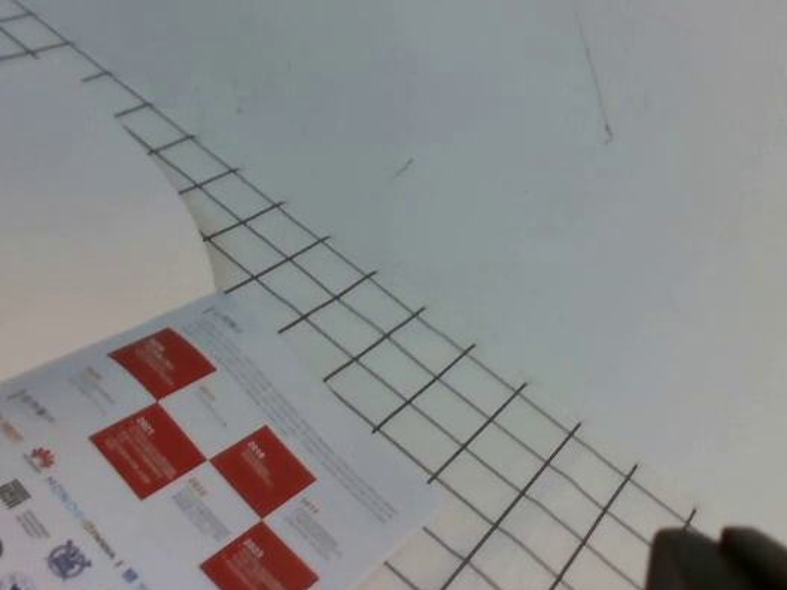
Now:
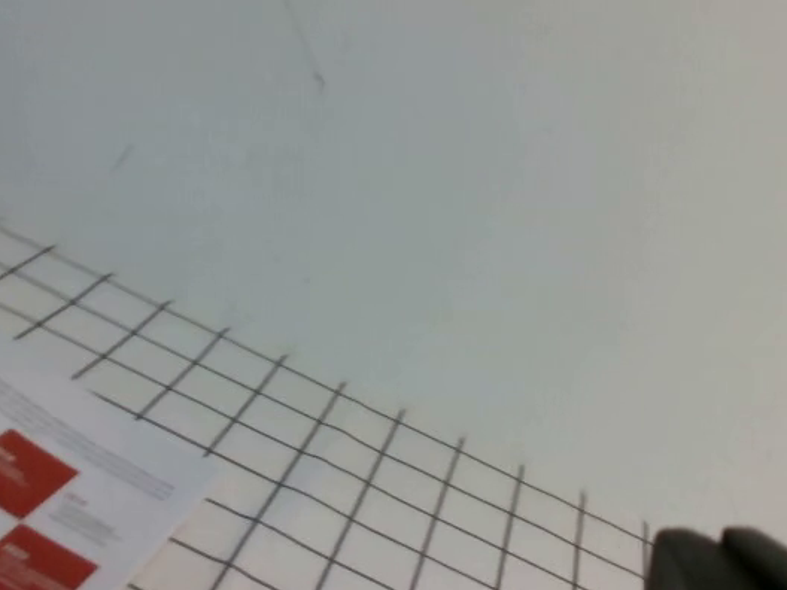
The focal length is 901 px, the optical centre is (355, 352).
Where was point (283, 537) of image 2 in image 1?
[489, 584]
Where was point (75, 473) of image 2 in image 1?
[313, 479]
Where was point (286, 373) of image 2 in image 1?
[522, 403]
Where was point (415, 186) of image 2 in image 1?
[698, 253]
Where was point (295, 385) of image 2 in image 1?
[529, 418]
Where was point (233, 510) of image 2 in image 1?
[446, 545]
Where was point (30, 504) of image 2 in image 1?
[272, 504]
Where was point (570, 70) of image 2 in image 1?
out of view
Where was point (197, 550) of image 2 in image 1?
[407, 580]
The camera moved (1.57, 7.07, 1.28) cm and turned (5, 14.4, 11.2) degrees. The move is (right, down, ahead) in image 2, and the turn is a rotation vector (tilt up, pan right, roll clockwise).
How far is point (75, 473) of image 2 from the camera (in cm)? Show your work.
Same point in image 1: (313, 479)
Lens distortion: small
Corrected for the turn = (313, 479) rotated by (-5, -14.4, -11.2) degrees = (113, 596)
Shift in y = 596 - 473 = 123 px
Pixels from centre = 596 - 352 = 244 px
Depth = (focal length * move down - pixels from centre * move ahead) / shift = (901 * 7.07 - 244 * 1.28) / 123 = (6370.07 - 312.32) / 123 = 6057.75 / 123 = 49.2 cm
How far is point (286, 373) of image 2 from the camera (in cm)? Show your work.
Same point in image 1: (522, 403)
Lens distortion: small
Corrected for the turn = (522, 403) rotated by (-5, -14.4, -11.2) degrees = (310, 470)
Shift in y = 470 - 373 = 97 px
Pixels from centre = 470 - 352 = 118 px
Depth = (focal length * move down - pixels from centre * move ahead) / shift = (901 * 7.07 - 118 * 1.28) / 97 = (6370.07 - 151.04) / 97 = 6219.03 / 97 = 64.1 cm
